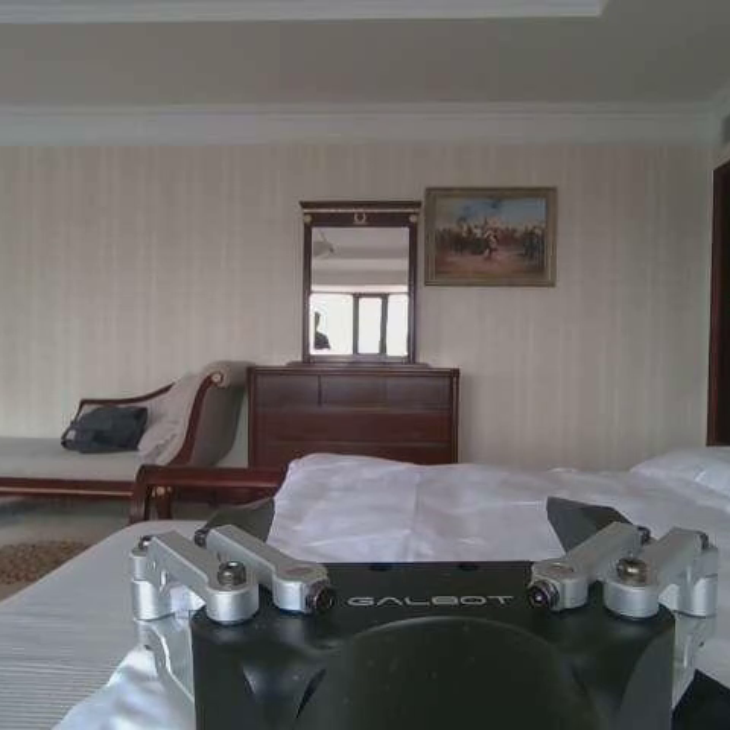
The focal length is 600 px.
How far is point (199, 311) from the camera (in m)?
3.767
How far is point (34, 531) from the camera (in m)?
3.065
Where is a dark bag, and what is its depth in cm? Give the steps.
Position in the image: (105, 429)
Endpoints: (66, 429), (143, 429)
Apparent size = 143 - 66 = 77 px
True size: about 44.1 cm
Depth = focal length * true size / apparent size = 600 * 44.1 / 77 = 343.6 cm
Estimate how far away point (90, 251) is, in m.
3.786
